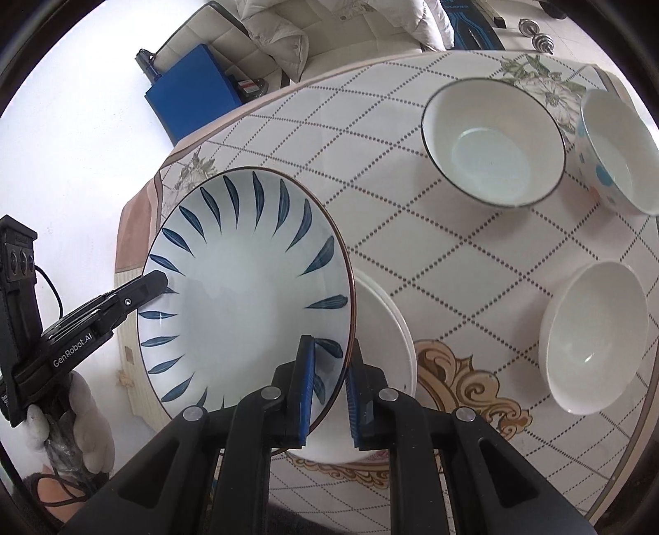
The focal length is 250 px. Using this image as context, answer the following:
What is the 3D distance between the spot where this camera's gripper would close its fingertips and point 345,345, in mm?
18

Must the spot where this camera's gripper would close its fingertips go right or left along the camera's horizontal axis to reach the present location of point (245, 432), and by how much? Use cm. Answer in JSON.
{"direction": "left", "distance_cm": 2.4}

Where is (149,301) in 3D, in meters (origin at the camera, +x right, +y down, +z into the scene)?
(-0.141, 0.017, 0.165)

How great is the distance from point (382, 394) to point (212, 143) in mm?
448

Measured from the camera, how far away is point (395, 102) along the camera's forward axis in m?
0.217

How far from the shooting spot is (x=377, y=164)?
229 millimetres

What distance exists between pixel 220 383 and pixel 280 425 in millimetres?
118

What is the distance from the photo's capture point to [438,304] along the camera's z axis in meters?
0.205

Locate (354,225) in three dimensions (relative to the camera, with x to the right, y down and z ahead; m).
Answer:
(0.027, -0.052, 0.242)

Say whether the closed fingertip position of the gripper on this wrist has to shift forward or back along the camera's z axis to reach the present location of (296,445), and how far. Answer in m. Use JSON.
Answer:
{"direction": "back", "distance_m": 0.065}

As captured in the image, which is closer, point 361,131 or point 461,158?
point 461,158

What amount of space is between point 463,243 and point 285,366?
177 millimetres

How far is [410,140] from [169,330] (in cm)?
27.5

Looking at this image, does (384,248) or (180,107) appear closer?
(384,248)

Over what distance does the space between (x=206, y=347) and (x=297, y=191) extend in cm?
12.9

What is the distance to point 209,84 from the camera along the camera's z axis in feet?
1.991

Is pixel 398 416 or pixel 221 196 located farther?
pixel 221 196

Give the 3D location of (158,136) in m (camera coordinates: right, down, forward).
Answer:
(-0.641, -0.545, 0.691)

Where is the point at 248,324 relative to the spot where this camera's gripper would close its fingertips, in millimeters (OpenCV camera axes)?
(-53, -7, 29)

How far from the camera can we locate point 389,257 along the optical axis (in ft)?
0.739

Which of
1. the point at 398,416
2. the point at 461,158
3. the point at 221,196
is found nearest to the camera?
the point at 398,416

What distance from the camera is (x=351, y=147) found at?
242 mm

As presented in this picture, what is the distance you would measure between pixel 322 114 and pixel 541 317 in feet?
1.036

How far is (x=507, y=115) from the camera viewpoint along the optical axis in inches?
5.98

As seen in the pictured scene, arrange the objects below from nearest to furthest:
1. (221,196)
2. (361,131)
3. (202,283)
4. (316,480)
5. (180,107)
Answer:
(221,196)
(202,283)
(361,131)
(316,480)
(180,107)

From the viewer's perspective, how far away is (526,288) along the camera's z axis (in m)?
0.166

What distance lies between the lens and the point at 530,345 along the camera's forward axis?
0.162 m
